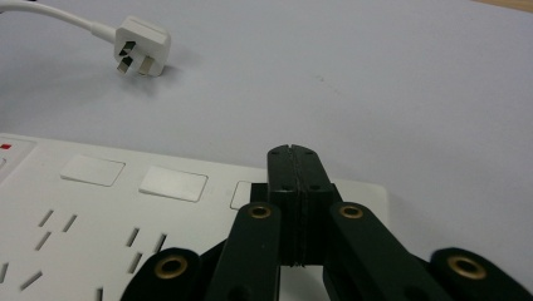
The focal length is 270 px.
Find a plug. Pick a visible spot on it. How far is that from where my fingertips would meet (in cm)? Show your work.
Where the fingertips would meet: at (287, 166), depth ~ 11.2 cm
Plug: at (141, 38), depth ~ 19.3 cm
Forward = object depth - fingertip depth = 19.3 - 11.2 = 8.1 cm
Right of the fingertips ~ -9.7 cm
Down from the fingertips ~ -8.6 cm
Distance = sqrt(forward**2 + right**2 + down**2) = sqrt(8.1**2 + (-9.7)**2 + (-8.6)**2) = 15.3 cm
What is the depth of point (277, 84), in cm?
19.8
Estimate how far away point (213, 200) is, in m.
0.116
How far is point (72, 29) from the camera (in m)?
0.288
